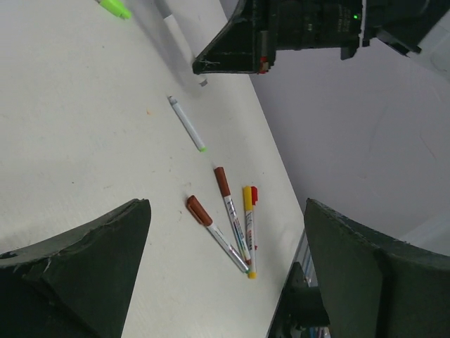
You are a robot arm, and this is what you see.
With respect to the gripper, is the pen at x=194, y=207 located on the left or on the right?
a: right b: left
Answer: b
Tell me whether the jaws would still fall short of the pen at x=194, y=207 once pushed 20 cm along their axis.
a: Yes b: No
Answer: b
